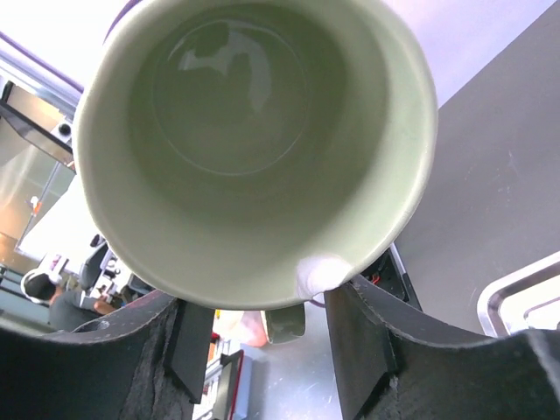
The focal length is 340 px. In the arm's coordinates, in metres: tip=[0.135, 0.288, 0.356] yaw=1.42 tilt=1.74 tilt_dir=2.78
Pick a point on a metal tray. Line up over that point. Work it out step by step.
Metal tray: at (521, 301)
Going straight down, the gripper lands at: (271, 259)
Offset right in the image ~ 0.033 m
Offset up in the image ~ 0.146 m (measured parallel to the ground, though from here the point appears below the landing spot)
Image right, in the arm's axes = (cos(yaw), sin(yaw)) = (cos(1.42), sin(1.42)) = (0.150, 0.989)
Image up, in the arm's axes = (-sin(yaw), cos(yaw)) = (-0.989, 0.150)
Move = offset right * image right + offset up * image up = 0.033 * (0.150, 0.989) + 0.146 * (-0.989, 0.150) = (-0.139, 0.055) m
Goal = tip + move = (0.135, 0.288) + (-0.139, 0.055) = (-0.004, 0.343) m
Distance to move = sqrt((-0.139)**2 + 0.055**2) = 0.149 m
Already lined up (within 0.02 m)? 0.149 >= 0.02, so no
